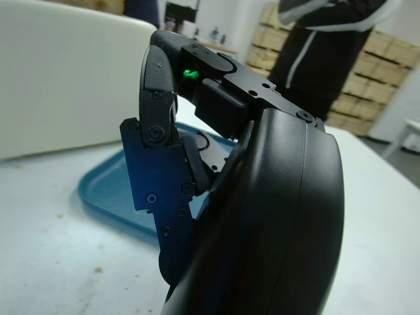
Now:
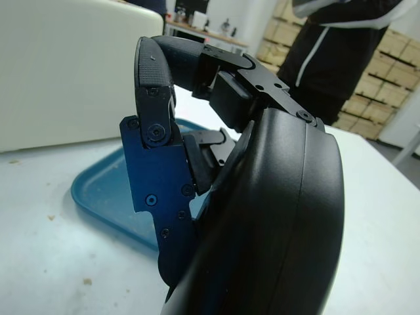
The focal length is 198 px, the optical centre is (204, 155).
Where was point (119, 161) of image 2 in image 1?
[120, 162]
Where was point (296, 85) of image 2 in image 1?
[287, 87]
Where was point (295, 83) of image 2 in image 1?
[285, 85]
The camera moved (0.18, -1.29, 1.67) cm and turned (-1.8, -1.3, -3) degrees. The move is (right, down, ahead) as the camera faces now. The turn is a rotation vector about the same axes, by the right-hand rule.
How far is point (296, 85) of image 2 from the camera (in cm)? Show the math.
Match in image 1: (287, 87)
Lens distortion: small
Corrected for the turn = (287, 87) rotated by (1.8, 1.3, 3) degrees = (297, 84)
Disparity in x = 297 − 296 = 1 px, too small to triangulate
Depth ≈ 91.3 cm
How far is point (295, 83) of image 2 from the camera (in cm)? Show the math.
Match in image 1: (285, 85)
Lens distortion: small
Corrected for the turn = (285, 85) rotated by (1.8, 1.3, 3) degrees = (295, 82)
Disparity in y = 82 − 83 = -1 px, too small to triangulate
Depth ≈ 91.9 cm
